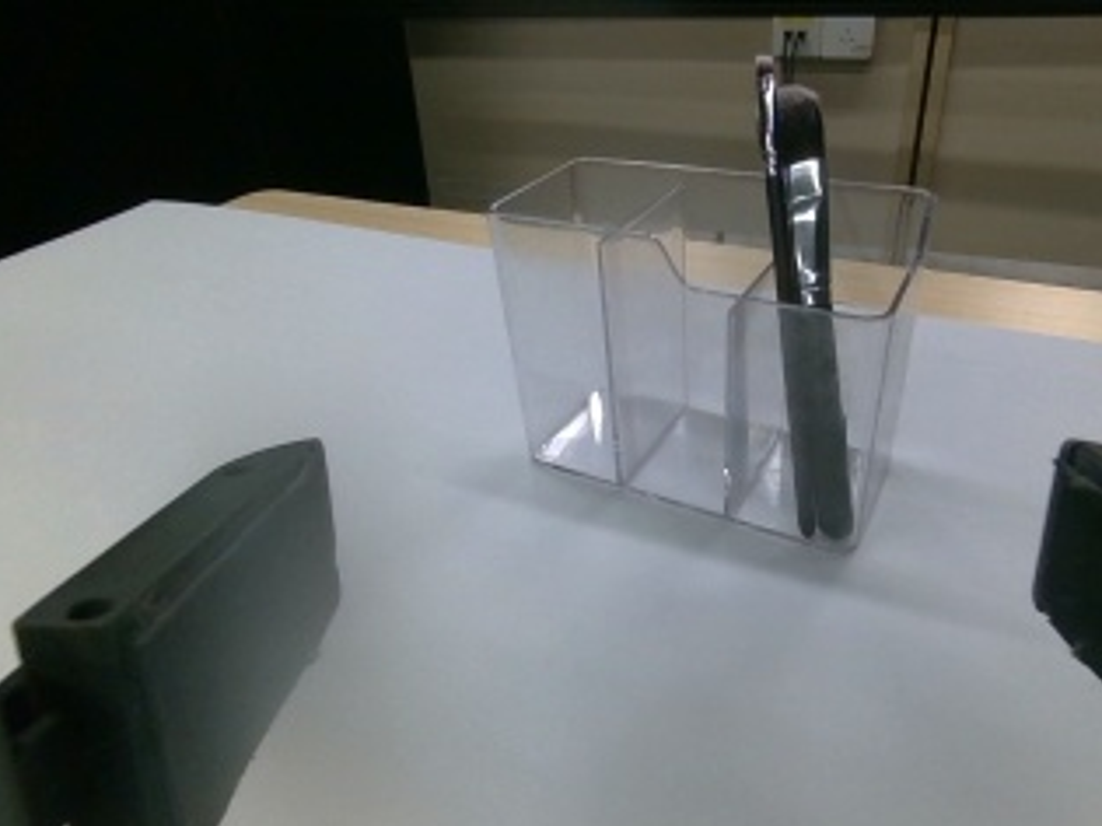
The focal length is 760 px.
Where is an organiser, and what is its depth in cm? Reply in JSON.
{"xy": [652, 327], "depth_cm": 22.9}
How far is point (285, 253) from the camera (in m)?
0.490
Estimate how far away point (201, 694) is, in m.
0.065
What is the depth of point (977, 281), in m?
0.441
